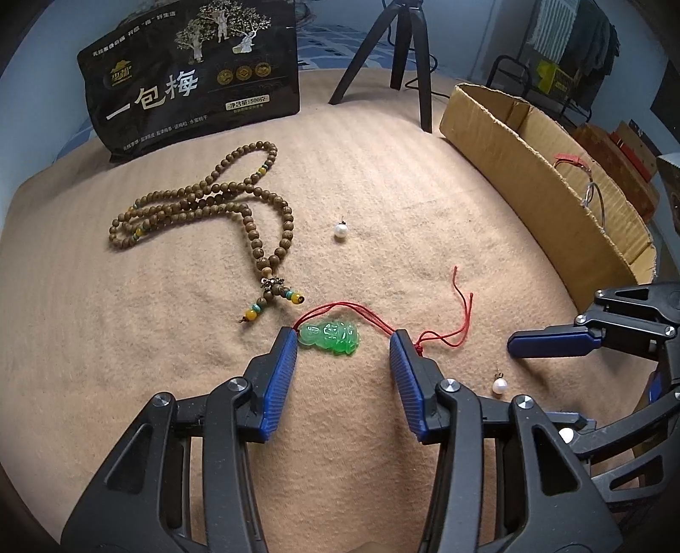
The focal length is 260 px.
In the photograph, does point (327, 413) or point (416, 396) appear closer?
point (416, 396)

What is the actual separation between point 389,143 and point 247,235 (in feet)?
0.53

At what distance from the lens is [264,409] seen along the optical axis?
70 millimetres

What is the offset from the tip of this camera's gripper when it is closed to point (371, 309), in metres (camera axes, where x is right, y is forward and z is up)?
(0.017, 0.009, 0.013)

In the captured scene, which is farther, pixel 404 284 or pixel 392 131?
pixel 392 131

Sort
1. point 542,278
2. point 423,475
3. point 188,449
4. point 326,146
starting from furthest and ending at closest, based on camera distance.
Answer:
point 326,146, point 542,278, point 423,475, point 188,449

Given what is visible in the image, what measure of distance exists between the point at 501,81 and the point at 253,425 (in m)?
2.55

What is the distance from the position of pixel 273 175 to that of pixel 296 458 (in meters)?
0.19

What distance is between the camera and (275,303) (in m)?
0.14

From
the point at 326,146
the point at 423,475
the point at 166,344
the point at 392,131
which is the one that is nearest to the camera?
the point at 423,475

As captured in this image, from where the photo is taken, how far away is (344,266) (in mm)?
151

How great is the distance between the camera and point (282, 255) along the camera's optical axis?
0.488ft

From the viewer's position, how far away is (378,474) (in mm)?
93

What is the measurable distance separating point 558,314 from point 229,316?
222mm

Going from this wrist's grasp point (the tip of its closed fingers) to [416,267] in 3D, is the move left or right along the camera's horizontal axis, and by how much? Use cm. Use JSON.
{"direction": "right", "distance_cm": 4.6}

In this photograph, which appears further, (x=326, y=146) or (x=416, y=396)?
(x=326, y=146)

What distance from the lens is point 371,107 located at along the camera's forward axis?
273 mm

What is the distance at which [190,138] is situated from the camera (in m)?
0.22

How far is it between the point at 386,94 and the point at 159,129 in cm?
29.6

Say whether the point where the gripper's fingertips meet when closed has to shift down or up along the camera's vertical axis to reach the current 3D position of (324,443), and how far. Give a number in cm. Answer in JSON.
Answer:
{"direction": "down", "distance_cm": 4.6}

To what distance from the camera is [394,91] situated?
1.044 ft

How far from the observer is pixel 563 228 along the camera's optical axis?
14.2 cm

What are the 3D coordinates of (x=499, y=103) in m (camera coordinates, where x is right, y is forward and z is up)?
(0.197, 0.234, 0.205)

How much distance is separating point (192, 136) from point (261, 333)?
231 millimetres

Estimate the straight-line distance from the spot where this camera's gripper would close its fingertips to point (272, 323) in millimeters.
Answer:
36

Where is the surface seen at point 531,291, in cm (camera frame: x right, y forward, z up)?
(13.6, 15.1, -1.7)

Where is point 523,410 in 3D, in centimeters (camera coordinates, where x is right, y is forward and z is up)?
(5.9, 6.0, -4.6)
